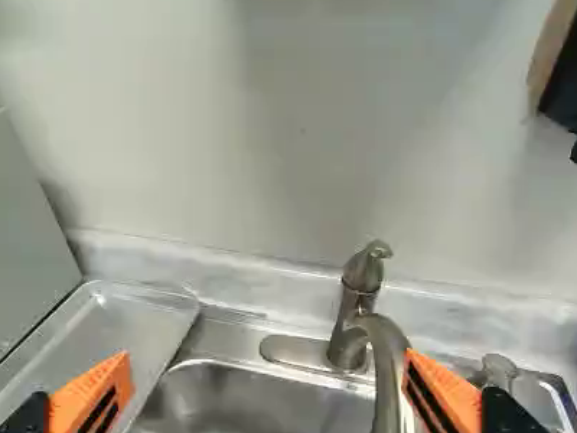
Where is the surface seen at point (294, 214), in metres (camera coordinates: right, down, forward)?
(0.008, -0.001, 0.491)

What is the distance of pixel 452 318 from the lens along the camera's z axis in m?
0.48

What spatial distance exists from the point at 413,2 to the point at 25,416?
0.42 meters

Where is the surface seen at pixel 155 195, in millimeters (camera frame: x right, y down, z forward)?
(-205, -30, 522)

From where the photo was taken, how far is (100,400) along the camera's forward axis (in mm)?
128

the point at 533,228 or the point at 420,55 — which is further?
the point at 533,228

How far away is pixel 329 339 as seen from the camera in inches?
19.57

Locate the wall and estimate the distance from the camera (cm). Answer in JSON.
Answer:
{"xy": [338, 78], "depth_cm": 40.0}

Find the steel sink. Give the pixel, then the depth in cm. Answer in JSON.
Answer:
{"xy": [221, 426], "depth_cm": 49.8}

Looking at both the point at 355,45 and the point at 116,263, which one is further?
the point at 116,263

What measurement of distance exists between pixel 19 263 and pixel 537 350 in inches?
28.97

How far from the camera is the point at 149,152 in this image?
488mm

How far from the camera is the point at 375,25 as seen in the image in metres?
0.37

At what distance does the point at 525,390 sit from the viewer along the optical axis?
1.427 feet

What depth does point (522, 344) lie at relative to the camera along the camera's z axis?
476mm

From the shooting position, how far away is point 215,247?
54.7cm

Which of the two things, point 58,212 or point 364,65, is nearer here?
point 364,65

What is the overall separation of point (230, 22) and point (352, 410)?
490 millimetres

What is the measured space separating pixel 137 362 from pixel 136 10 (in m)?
0.44
